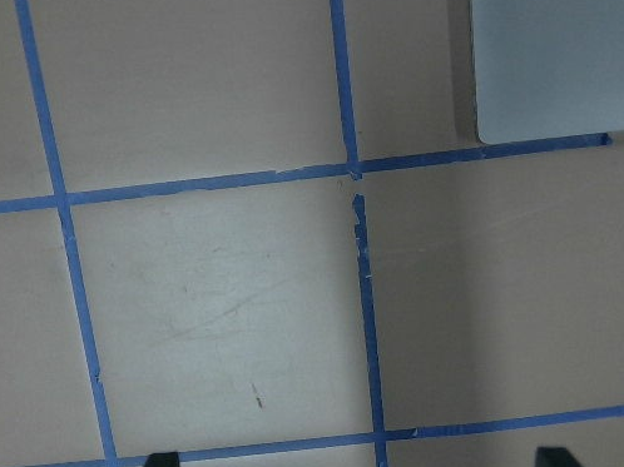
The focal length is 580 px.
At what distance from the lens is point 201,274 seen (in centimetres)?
48.7

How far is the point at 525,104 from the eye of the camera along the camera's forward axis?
1.495 ft

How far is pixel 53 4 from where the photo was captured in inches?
17.70

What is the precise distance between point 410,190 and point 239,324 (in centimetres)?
18.2

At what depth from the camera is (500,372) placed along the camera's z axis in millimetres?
502

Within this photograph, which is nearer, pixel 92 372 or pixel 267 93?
pixel 267 93

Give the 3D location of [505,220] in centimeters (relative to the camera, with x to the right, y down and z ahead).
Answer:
(15.9, -1.0, 48.0)

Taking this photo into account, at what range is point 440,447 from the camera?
1.687 feet

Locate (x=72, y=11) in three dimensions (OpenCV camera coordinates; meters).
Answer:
(-0.184, -0.170, 0.451)

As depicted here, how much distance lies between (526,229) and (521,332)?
0.293 ft

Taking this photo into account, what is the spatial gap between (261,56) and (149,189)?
0.139 metres

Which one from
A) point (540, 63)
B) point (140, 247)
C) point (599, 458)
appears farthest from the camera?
point (599, 458)

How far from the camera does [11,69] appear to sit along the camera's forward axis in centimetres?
45.8

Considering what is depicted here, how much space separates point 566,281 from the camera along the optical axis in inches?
19.22

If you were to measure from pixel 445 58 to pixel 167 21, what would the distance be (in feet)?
0.711

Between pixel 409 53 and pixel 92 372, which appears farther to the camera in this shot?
pixel 92 372

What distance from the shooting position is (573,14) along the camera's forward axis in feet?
1.457

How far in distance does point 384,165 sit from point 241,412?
0.247 m

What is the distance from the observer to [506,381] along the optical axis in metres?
0.504

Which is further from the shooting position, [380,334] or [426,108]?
[380,334]

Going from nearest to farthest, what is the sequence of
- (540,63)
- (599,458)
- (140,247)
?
(540,63) → (140,247) → (599,458)

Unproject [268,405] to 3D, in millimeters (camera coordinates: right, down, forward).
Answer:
(-38, 151, 507)

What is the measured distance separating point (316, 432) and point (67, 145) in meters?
0.322
